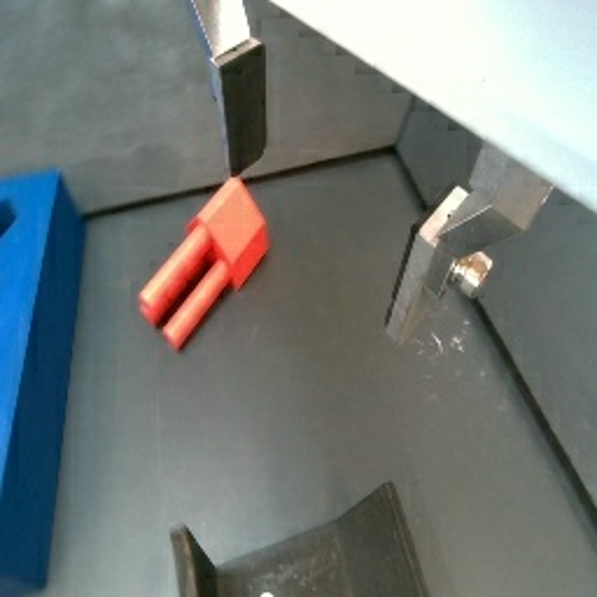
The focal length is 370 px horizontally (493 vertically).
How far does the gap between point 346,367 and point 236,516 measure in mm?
107

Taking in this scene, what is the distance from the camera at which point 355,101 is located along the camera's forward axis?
0.37 m

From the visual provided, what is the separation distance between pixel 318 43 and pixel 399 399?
10.34 inches

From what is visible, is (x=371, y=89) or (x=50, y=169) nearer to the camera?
(x=50, y=169)

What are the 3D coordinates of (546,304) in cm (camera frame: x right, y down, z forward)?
(17.7, 0.2, 25.1)

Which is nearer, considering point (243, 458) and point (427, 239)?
point (427, 239)

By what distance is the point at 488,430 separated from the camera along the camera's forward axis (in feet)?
0.80

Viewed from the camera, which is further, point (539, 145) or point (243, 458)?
point (243, 458)

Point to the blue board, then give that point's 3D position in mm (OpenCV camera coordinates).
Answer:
[29, 350], at (-160, 23, 220)

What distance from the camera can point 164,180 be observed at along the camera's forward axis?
34.6cm

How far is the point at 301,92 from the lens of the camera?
356 millimetres

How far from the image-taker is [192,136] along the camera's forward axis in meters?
0.34

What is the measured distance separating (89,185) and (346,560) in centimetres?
31.7

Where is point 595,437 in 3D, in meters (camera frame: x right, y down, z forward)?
(0.183, 0.061, 0.217)

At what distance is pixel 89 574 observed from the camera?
0.672 ft

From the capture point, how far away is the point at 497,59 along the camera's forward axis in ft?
0.20

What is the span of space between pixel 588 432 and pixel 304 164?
0.28m

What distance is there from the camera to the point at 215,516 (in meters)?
0.22
